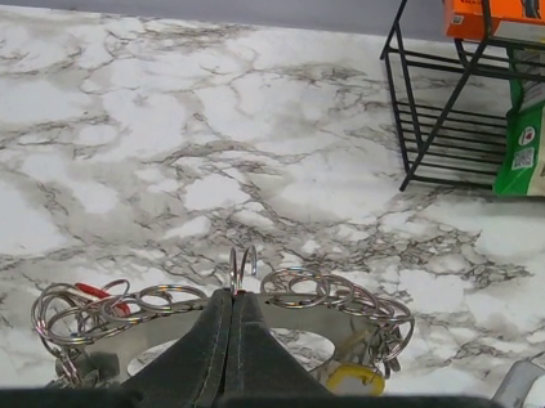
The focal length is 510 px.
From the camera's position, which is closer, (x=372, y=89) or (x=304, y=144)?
(x=304, y=144)

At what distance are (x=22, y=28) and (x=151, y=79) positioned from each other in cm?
15.7

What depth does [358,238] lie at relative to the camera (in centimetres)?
44.8

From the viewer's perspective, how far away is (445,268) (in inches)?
17.44

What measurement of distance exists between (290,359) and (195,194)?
0.367 meters

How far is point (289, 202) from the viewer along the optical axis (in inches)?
18.13

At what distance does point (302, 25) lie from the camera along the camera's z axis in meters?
0.622

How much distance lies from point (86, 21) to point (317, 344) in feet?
1.432

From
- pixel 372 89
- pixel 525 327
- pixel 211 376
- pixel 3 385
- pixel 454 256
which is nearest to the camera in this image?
pixel 211 376

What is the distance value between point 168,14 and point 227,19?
6.9 centimetres

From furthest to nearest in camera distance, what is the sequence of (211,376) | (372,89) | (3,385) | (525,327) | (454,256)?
(372,89) → (454,256) → (525,327) → (3,385) → (211,376)

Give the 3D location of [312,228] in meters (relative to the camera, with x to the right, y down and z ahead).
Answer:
(0.035, 0.022, 0.446)

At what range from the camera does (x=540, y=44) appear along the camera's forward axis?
361 millimetres

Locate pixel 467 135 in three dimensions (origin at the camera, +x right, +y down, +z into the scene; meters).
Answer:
(0.206, -0.072, 0.546)

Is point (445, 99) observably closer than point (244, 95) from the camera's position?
No

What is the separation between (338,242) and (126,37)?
329mm

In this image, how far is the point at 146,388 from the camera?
76 millimetres

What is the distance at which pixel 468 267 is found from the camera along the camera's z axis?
0.448 m

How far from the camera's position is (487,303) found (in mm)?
428

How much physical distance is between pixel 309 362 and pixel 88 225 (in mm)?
212

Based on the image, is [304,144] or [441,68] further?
[441,68]

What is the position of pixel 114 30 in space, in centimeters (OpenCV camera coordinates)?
(-17.6, -19.2, 56.7)

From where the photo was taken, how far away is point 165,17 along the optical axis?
595 millimetres
